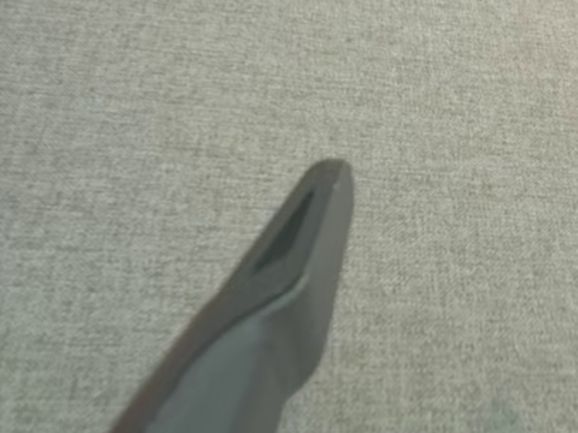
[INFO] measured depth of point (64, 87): 17.9 cm
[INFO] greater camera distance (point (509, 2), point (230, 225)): point (509, 2)
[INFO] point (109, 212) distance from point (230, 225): 2.5 cm
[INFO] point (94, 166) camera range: 16.6 cm
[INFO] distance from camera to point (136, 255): 15.5 cm
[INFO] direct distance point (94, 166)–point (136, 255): 2.5 cm
